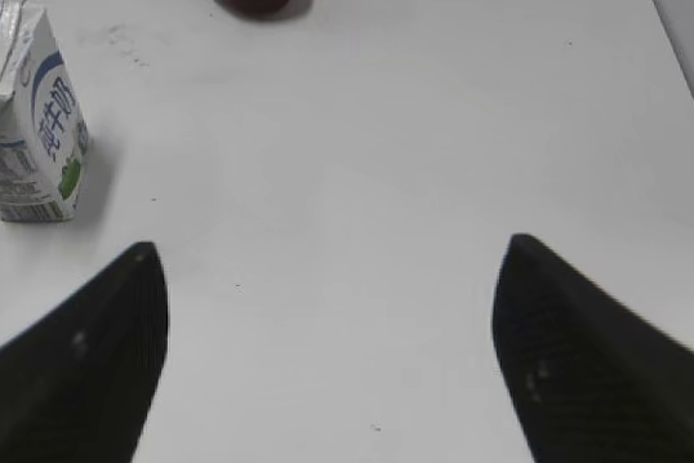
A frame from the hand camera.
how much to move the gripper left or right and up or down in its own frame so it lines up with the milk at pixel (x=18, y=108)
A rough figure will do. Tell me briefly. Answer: Move 15 centimetres left and 3 centimetres down.
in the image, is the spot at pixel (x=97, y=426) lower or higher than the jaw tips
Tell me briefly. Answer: The spot at pixel (x=97, y=426) is lower in the image.
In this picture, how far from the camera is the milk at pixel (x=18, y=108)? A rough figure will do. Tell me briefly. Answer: I'd say 30 centimetres.
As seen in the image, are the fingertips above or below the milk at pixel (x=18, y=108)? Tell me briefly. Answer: In the image, the fingertips are below the milk at pixel (x=18, y=108).
